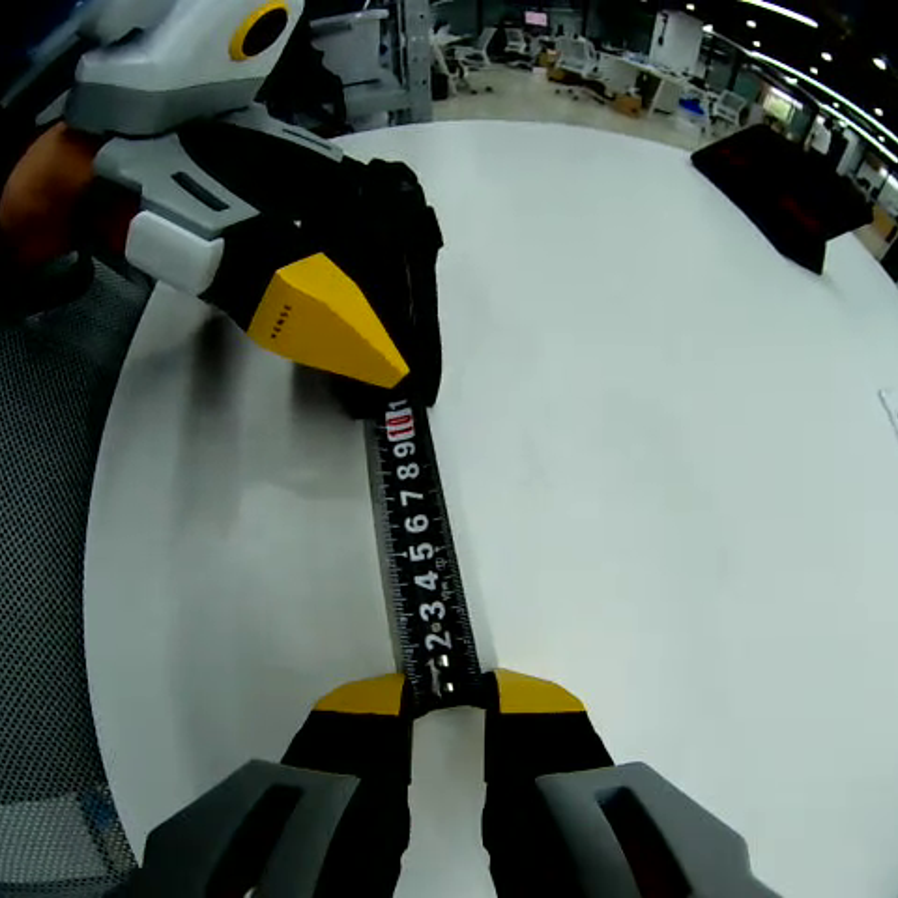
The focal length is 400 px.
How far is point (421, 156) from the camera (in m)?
0.277
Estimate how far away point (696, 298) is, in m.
0.201
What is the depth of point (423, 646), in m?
0.110
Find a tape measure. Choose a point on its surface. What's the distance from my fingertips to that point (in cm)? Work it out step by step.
Where the fingertips would meet: pixel (460, 657), depth ≈ 12.5 cm
Tape measure: pixel (421, 580), depth ≈ 11.7 cm
Forward = object depth - fingertip depth = 11.7 - 12.5 = -0.8 cm
Right of the fingertips ≈ -1.2 cm
Down from the fingertips ≈ -3.0 cm
Straight-line distance = √(forward² + right² + down²) = √((-0.8)² + (-1.2)² + (-3.0)²) = 3.3 cm
